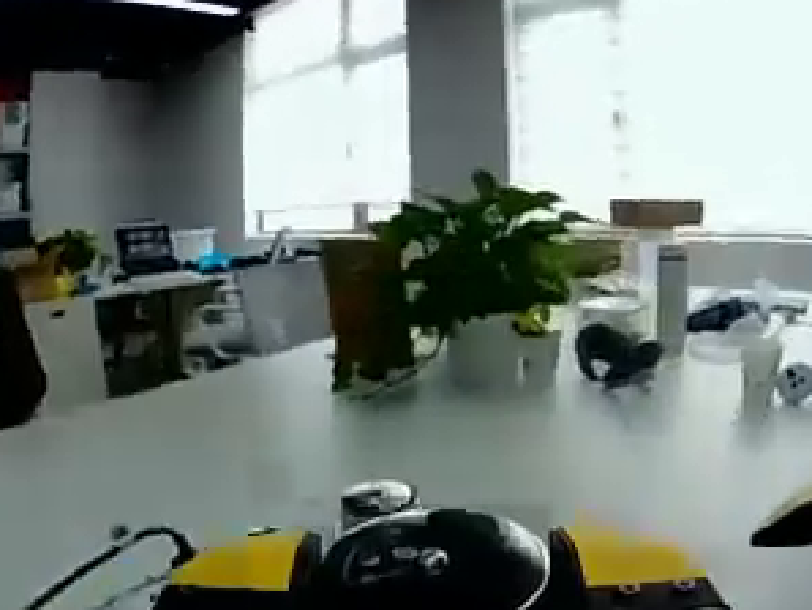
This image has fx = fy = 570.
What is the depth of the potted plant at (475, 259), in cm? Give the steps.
True size ≈ 28.4 cm
Edge pixels: (430, 330), (522, 188)
Apparent size = √((522 − 430)² + (330 − 188)²) = 169 px
Distance = focal length × true size ÷ apparent size = 570 × 28.4 ÷ 169 = 95.8 cm
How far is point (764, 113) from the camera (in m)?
2.00
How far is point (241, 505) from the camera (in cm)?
57.9
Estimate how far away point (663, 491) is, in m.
0.56
